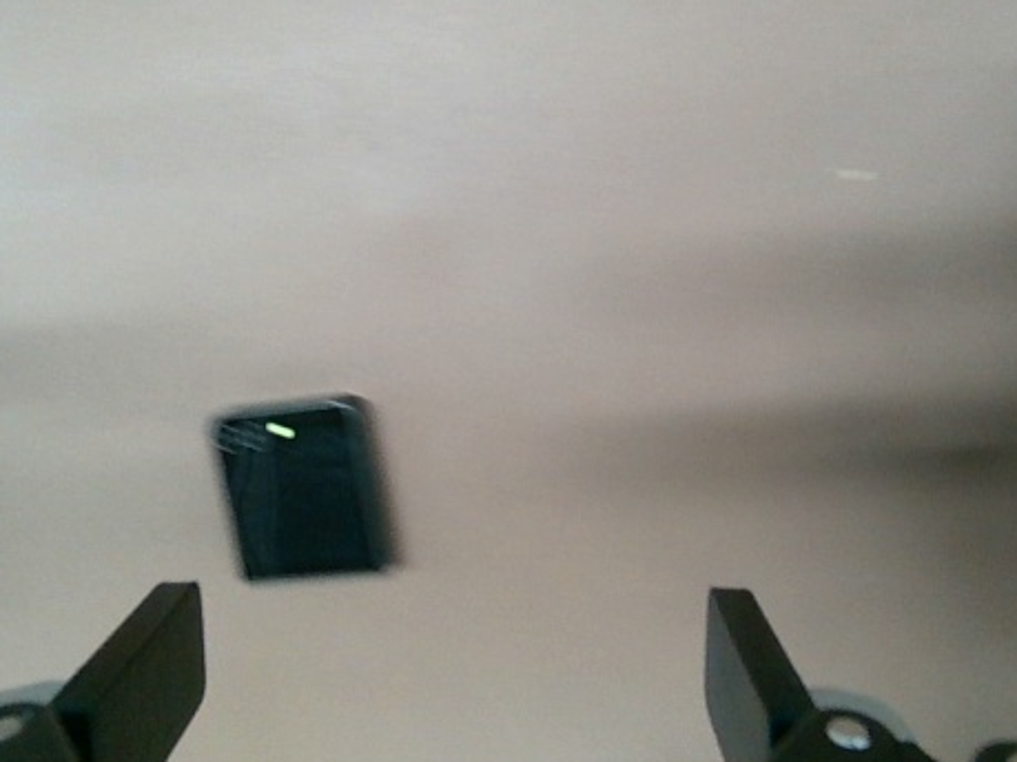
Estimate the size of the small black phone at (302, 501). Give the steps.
True size ≈ 8.4 cm
Endpoints: (288, 401), (313, 574)
Apparent size = √((313 − 288)² + (574 − 401)²) = 175 px
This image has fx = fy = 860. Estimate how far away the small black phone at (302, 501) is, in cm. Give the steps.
Depth = focal length × true size ÷ apparent size = 860 × 8.4 ÷ 175 = 41.3 cm
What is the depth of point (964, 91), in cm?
32.3
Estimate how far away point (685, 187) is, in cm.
34.7
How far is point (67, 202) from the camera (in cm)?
39.9
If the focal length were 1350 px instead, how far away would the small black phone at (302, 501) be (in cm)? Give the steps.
Depth = focal length × true size ÷ apparent size = 1350 × 8.4 ÷ 175 = 64.8 cm
